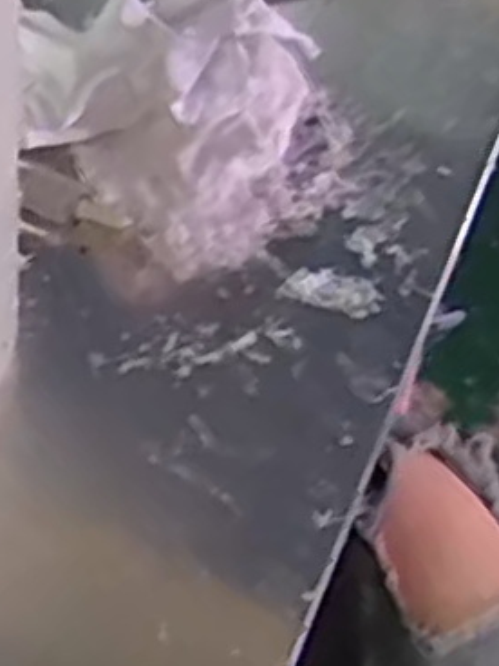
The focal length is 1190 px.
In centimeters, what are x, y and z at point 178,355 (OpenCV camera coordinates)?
(-2.5, 0.8, 41.3)

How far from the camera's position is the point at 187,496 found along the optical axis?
38.3 centimetres

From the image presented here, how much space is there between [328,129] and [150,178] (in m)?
0.081

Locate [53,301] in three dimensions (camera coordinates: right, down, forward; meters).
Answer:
(-0.070, -0.011, 0.417)

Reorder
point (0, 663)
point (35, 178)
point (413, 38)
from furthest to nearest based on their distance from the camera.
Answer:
point (413, 38), point (35, 178), point (0, 663)

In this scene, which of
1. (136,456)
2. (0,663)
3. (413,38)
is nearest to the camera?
(0,663)

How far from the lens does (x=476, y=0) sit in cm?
53.5

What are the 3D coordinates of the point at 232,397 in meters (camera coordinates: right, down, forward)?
(-0.006, 0.022, 0.409)

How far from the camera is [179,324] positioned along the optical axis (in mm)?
419

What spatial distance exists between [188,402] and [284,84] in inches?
4.86

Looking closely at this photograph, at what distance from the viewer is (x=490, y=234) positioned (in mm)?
1404

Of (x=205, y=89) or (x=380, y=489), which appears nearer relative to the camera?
(x=205, y=89)

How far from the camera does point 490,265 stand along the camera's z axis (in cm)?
137.1

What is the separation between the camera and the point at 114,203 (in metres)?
0.438

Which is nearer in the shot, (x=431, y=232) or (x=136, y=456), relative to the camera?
(x=136, y=456)

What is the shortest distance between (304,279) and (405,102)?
0.344 ft

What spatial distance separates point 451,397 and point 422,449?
0.836 m

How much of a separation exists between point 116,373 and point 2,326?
5.4 centimetres

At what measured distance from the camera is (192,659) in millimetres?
360

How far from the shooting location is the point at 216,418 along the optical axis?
0.404m

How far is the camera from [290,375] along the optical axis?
0.420m

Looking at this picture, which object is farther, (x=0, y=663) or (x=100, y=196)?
(x=100, y=196)

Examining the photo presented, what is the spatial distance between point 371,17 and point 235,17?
103 mm
